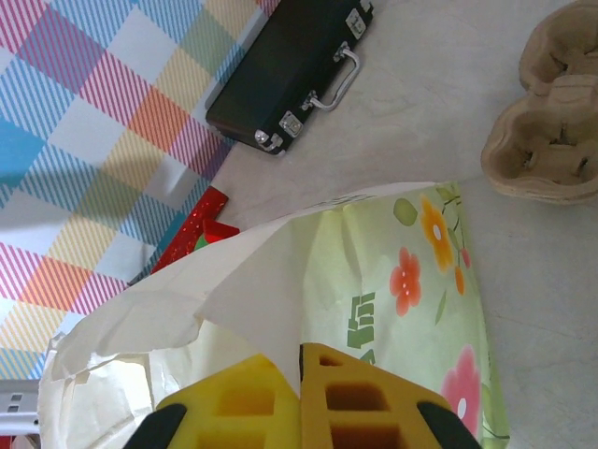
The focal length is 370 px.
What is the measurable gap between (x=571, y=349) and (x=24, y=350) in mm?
802

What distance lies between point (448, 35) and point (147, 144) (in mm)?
529

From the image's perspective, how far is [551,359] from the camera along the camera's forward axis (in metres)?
0.30

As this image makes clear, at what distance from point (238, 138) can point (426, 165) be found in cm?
34.1

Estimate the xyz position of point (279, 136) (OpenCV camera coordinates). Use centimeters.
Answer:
(-2.3, -14.2, 58.0)

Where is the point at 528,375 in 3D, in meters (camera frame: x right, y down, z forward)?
(0.199, 0.127, 0.309)

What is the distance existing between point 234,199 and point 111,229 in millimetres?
245

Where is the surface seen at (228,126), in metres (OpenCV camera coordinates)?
(-0.114, -0.170, 0.632)

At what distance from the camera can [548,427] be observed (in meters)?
0.29

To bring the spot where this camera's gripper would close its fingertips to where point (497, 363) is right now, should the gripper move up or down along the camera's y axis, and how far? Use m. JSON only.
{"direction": "down", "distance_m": 0.088}

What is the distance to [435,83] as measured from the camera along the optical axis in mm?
490

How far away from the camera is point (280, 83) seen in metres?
0.58

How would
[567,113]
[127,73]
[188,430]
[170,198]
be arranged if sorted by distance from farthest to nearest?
[170,198]
[127,73]
[567,113]
[188,430]

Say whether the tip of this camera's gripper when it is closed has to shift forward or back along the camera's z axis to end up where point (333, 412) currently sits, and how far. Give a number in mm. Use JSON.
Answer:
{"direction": "back", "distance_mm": 33}

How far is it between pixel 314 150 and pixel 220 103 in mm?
220

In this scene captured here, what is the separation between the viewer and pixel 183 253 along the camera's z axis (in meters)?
0.63

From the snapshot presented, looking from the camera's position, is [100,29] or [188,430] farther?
[100,29]

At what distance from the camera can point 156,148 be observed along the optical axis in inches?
27.22

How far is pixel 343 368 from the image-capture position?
0.247 feet

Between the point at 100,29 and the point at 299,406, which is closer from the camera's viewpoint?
the point at 299,406

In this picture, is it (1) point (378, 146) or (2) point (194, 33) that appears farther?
(2) point (194, 33)

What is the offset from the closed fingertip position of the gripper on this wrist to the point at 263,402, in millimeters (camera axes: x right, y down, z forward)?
(-7, -1, -22)

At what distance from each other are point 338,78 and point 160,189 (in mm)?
397

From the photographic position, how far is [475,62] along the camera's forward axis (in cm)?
46.7

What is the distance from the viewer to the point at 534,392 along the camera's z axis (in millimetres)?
303

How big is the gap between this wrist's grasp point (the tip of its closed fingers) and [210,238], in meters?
0.48

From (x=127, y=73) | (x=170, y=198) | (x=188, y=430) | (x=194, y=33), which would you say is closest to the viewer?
(x=188, y=430)
